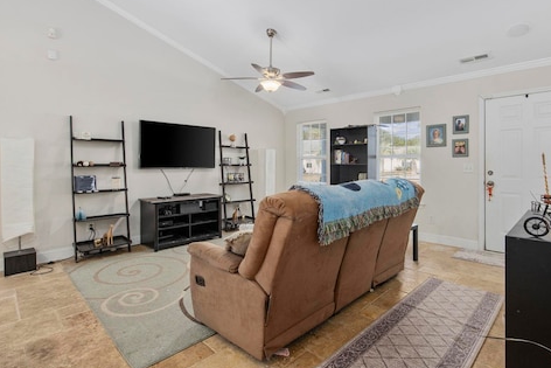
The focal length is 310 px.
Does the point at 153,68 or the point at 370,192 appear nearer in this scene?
the point at 370,192

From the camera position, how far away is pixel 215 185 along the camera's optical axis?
19.1 feet

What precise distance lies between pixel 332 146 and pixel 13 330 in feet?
16.1

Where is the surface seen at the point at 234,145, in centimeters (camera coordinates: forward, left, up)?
(604, 78, 76)

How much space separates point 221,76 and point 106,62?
190 centimetres

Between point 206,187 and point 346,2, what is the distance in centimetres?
377

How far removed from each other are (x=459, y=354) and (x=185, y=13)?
4.82 metres

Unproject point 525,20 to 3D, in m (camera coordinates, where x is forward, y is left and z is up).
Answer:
(2.93, -2.58, 1.68)

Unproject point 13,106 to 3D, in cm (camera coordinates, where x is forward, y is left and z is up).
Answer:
(387, 310, 93)

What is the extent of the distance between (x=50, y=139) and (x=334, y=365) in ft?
14.0

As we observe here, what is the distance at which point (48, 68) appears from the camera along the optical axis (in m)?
4.05

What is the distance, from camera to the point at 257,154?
6388mm

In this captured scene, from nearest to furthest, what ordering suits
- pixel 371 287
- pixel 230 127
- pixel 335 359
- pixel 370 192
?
pixel 335 359 < pixel 370 192 < pixel 371 287 < pixel 230 127

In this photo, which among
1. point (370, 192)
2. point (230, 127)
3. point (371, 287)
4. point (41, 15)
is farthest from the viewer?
point (230, 127)

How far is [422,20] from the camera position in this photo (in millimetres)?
3249

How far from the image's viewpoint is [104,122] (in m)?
4.55

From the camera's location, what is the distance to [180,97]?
207 inches

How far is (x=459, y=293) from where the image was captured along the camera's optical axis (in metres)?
2.86

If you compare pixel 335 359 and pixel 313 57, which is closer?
pixel 335 359

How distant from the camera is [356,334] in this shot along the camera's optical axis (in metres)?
2.25

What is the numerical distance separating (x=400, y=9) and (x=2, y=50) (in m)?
4.56

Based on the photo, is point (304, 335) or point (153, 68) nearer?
point (304, 335)

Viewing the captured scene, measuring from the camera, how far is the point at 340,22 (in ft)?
11.8
